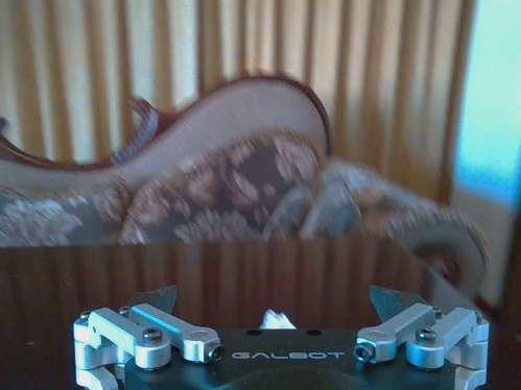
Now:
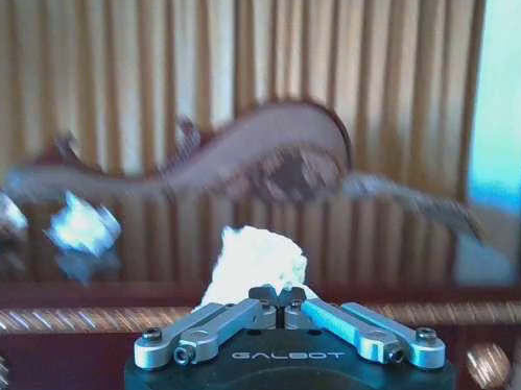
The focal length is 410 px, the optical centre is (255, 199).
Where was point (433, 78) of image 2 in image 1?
[419, 50]
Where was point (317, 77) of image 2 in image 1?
[293, 48]
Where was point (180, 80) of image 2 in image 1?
[136, 50]
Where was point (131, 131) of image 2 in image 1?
[81, 110]
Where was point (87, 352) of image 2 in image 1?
out of view
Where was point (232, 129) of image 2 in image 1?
[195, 110]
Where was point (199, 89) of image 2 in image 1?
[159, 60]
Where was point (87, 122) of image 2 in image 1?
[28, 99]
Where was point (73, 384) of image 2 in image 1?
out of view
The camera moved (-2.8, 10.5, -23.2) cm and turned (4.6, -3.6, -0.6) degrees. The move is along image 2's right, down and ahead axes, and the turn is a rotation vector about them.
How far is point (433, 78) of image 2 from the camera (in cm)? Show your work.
Same point in image 1: (419, 50)
Lens distortion: small
Without the rotation = (419, 50) rotated by (-4.6, 3.6, 0.6) degrees = (446, 85)
Shift in x = 446 − 433 = 13 px
Pixels from centre = 446 − 255 = 191 px
Depth = (focal length × move right − pixels from centre × move ahead) / shift = (410 × (-2.8) − 191 × (-23.2)) / 13 = (-1148 − (-4431.2)) / 13 = 3283.2 / 13 = 252.6 cm
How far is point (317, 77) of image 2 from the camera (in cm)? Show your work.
Same point in image 1: (293, 48)
Lens distortion: small
Without the rotation = (293, 48) rotated by (-4.6, 3.6, 0.6) degrees = (319, 84)
Shift in y = 84 − 77 = 7 px, too small to triangulate
Estimated depth ≈ 251.3 cm
